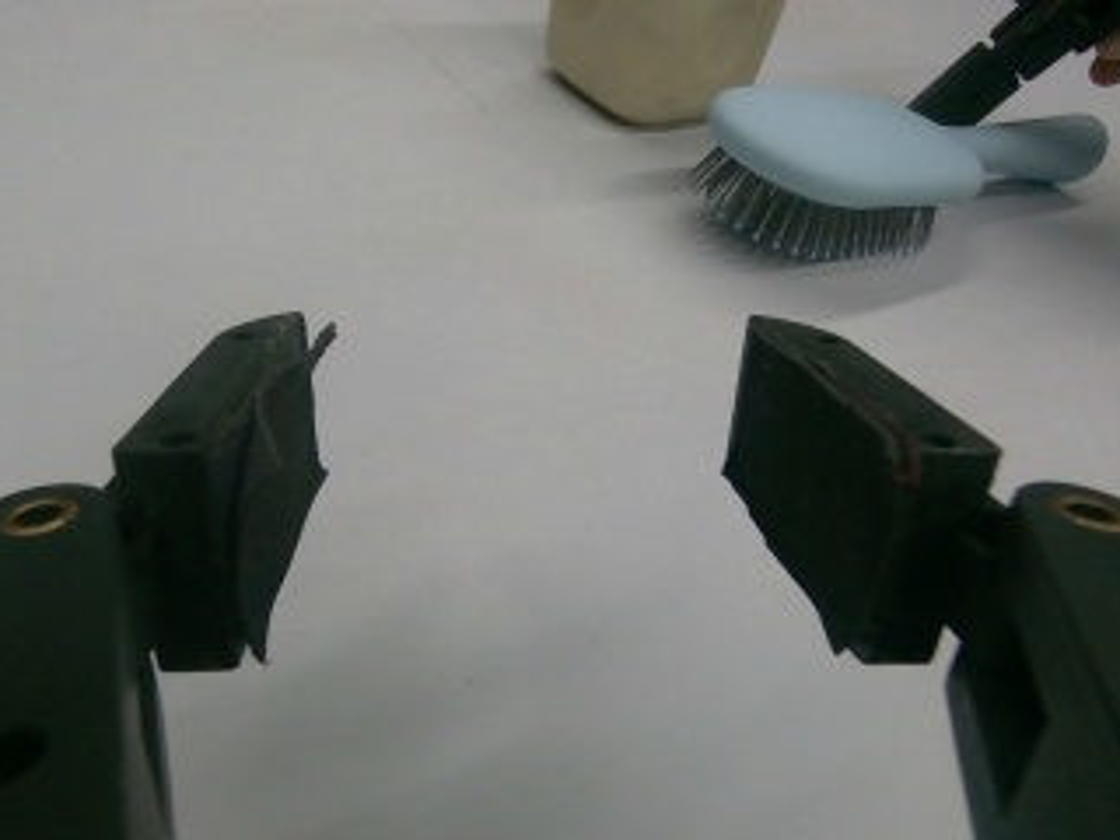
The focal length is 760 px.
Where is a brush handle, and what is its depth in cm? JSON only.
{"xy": [1051, 148], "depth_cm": 33.0}
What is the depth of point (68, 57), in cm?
30.9
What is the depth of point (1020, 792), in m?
0.06
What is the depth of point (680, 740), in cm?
14.5
